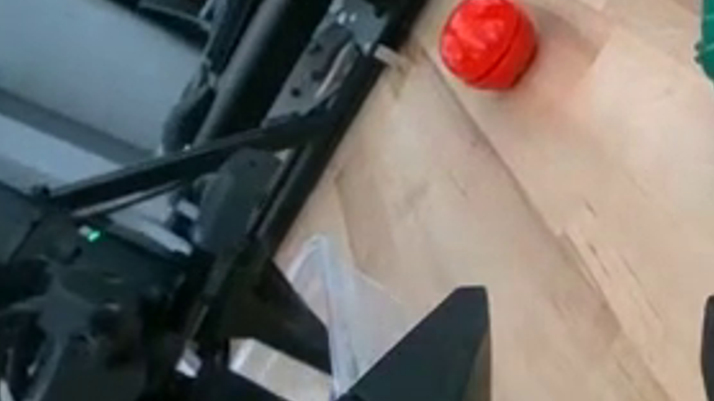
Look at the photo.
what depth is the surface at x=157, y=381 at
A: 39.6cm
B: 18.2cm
A

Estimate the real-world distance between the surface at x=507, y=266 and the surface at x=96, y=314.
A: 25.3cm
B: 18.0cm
B

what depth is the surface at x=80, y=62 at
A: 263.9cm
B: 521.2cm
B

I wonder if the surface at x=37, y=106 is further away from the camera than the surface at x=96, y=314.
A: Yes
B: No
A

